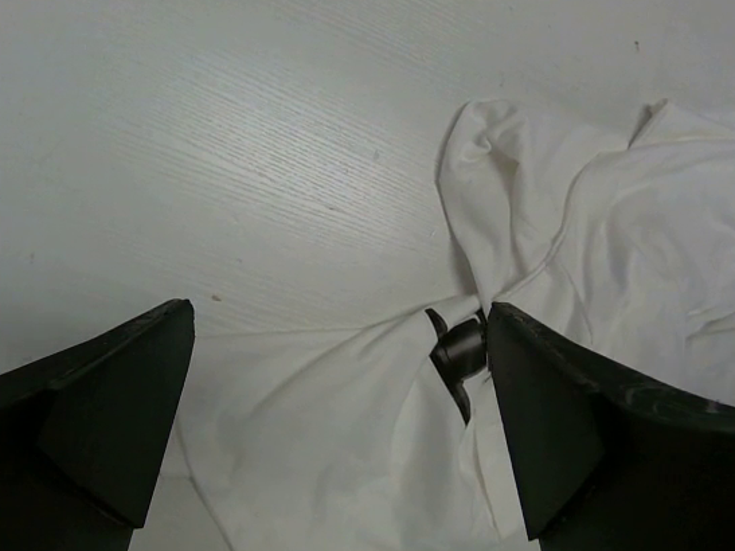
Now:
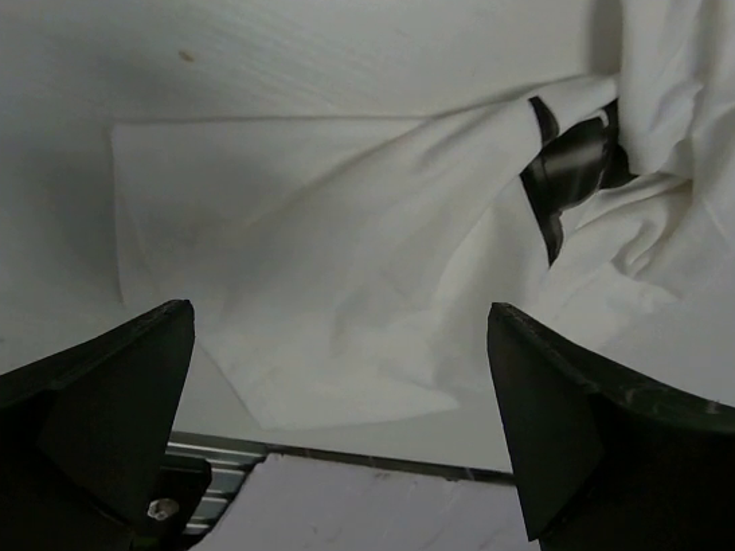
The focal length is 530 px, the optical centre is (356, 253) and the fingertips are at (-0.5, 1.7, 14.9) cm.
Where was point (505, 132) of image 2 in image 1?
[412, 330]
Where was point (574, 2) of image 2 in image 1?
[439, 257]
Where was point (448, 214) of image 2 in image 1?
[386, 388]
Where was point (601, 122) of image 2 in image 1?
[476, 322]
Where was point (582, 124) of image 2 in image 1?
[464, 323]
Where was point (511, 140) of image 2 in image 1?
[417, 335]
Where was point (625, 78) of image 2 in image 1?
[481, 293]
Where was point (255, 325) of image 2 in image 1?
[254, 493]
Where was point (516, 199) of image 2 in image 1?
[431, 376]
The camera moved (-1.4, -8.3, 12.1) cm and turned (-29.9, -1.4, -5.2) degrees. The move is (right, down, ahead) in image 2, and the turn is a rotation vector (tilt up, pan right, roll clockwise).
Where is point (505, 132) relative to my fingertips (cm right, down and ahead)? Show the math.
Same point in image 1: (412, 330)
Lens distortion: small
With the camera's turn undone = (412, 330) rotated by (29.9, 1.4, 5.2) degrees = (435, 49)
Disparity in y = 49 − 132 = -83 px
Pixels from centre = 49 − 253 = -204 px
Depth = (focal length × move down − pixels from centre × move ahead) ÷ disparity = (530 × (-8.3) − (-204) × 12.1) ÷ (-83) = (-4399 − (-2468.4)) ÷ (-83) = -1930.6 ÷ (-83) = 23.3 cm
Right of the camera = (x − centre x) × depth ÷ focal length = (505 − 356) × 23.3 ÷ 530 = 6.6 cm
Down from the camera = (y − centre y) × depth ÷ focal length = (132 − 253) × 23.3 ÷ 530 = -5.3 cm
From the fingertips = (right, down, depth) − fingertips = (6.6, -5.3, 23.3) − (-0.5, 1.7, 14.9) = (7.1, -7.0, 8.4) cm
Would closing now pinch that exact spot? no
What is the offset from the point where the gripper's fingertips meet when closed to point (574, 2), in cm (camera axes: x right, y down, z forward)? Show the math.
Same point in image 1: (439, 257)
Lens distortion: small
With the camera's turn undone = (439, 257) rotated by (29.9, 1.4, 5.2) degrees = (479, -37)
Disparity in x = 479 − 574 = -95 px
Pixels from centre = 479 − 356 = 123 px
Depth = (focal length × move right − pixels from centre × move ahead) ÷ disparity = (530 × (-1.4) − 123 × 12.1) ÷ (-95) = (-742 − 1488.3) ÷ (-95) = -2230.3 ÷ (-95) = 23.5 cm
Right of the camera ≈ 9.8 cm
Down from the camera ≈ -11.3 cm
From the fingertips = (right, down, depth) − fingertips = (9.8, -11.3, 23.5) − (-0.5, 1.7, 14.9) = (10.3, -13.0, 8.6) cm
Would closing now pinch that exact spot? no
